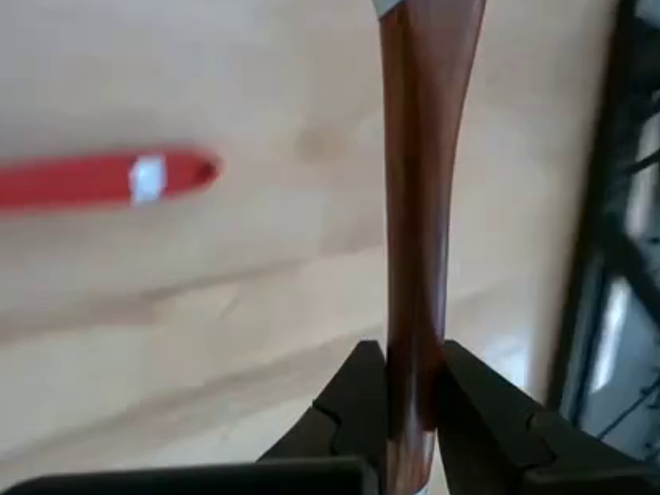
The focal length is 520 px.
the surface at 98,414–the brown handle at 417,217 distance - 169 mm.
closer one (the surface at 26,119, the brown handle at 417,217) - The brown handle at 417,217.
measured depth of the surface at 53,175 - 166 mm.
proximity winner the surface at 15,95 vs the surface at 217,325 - The surface at 15,95.
the surface at 515,52 distance from the surface at 242,444 - 279 mm.
range to the surface at 242,444 - 247 mm.
closest to lens, the surface at 98,414 or the surface at 515,52 - The surface at 98,414.
